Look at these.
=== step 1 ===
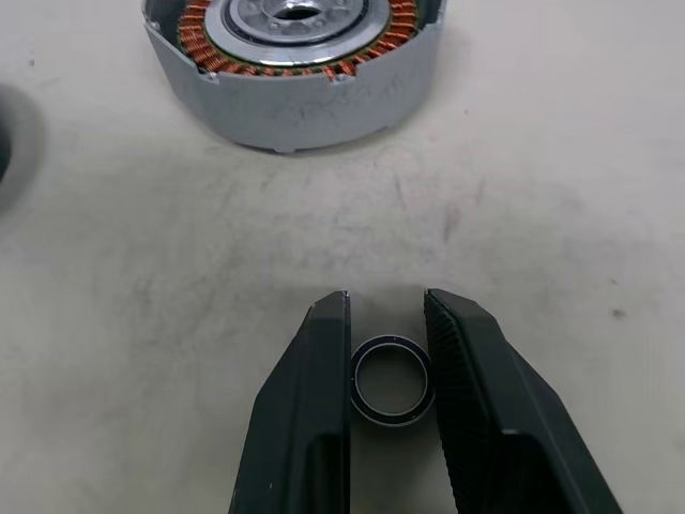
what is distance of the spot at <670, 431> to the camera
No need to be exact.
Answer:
About 3 inches.
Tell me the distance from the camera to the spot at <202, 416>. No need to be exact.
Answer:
About 4 inches.
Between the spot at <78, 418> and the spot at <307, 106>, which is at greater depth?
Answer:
The spot at <307, 106>.
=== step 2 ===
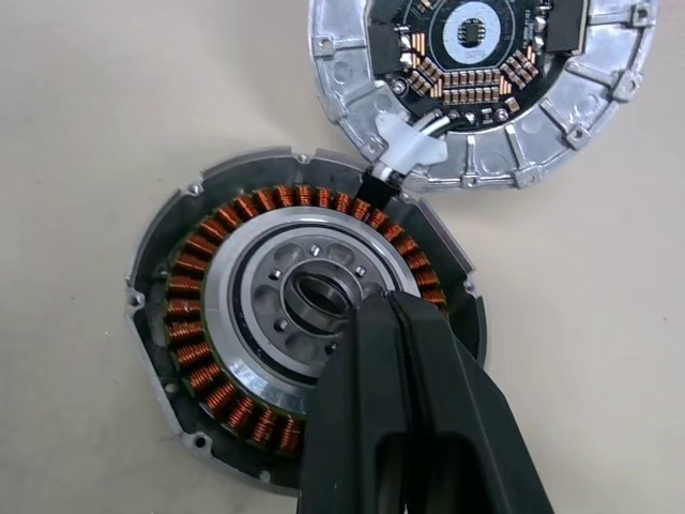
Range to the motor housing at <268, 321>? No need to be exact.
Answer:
About 4 inches.
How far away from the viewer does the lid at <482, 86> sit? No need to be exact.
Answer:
About 5 inches.
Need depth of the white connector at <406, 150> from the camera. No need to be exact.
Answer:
About 5 inches.
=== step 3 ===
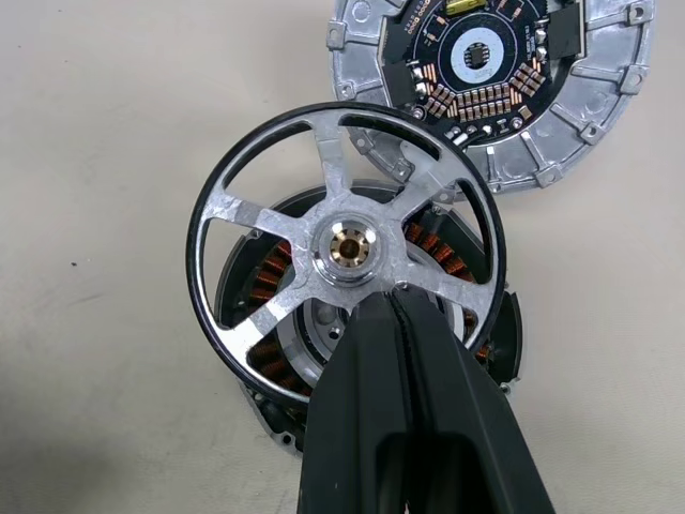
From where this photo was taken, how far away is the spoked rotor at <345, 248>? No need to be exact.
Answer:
About 4 inches.
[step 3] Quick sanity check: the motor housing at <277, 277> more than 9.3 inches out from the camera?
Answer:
No.
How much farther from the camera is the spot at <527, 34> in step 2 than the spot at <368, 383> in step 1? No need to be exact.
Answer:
1 inch.
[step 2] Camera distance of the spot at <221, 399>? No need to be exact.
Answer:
About 4 inches.
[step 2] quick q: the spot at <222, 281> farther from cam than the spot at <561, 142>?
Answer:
No.
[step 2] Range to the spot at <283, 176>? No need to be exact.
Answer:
About 5 inches.
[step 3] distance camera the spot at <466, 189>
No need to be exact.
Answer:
About 4 inches.
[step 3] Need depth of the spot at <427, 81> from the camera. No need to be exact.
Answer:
About 5 inches.
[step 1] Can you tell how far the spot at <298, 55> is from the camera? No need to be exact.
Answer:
About 5 inches.
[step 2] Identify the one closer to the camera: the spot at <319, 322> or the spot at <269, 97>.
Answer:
The spot at <319, 322>.
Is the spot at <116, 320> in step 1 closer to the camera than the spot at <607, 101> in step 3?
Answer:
Yes.
